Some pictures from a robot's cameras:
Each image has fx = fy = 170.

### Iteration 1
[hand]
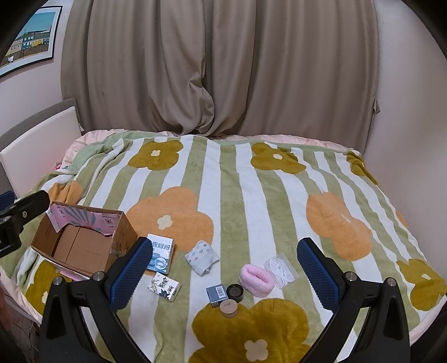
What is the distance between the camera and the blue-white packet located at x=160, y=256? About 35.1 centimeters.
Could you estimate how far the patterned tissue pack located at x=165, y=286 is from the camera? About 30.3 centimeters.

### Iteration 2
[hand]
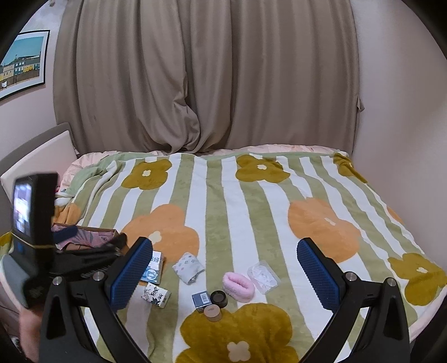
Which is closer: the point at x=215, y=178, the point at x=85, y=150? The point at x=215, y=178.

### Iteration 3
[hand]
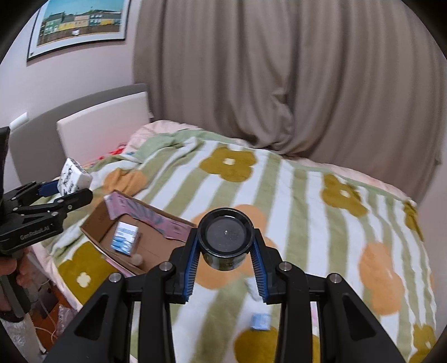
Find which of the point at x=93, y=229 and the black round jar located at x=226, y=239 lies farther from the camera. The point at x=93, y=229.
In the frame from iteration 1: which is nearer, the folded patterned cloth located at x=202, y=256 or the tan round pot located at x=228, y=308 The tan round pot.
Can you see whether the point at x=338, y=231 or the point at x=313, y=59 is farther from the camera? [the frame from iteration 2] The point at x=313, y=59.

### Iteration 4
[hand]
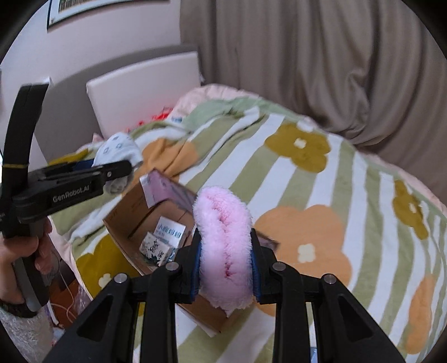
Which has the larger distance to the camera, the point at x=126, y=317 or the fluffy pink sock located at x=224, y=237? The fluffy pink sock located at x=224, y=237.
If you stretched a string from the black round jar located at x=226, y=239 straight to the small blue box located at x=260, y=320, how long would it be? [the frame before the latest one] About 31.4 centimeters.
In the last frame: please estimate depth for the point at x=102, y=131 About 63.1 centimeters.

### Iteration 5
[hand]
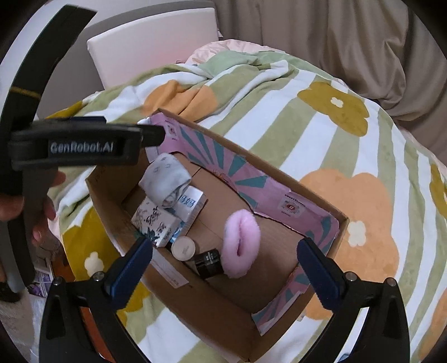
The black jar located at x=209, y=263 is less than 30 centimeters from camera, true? Yes.
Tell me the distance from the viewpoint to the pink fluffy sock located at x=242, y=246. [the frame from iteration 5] About 19.2 centimeters.
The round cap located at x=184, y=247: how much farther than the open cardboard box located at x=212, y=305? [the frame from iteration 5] About 5.9 centimeters.
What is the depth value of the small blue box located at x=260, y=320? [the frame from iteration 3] About 27.8 centimeters.
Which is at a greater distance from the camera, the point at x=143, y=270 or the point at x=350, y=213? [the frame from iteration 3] The point at x=350, y=213.
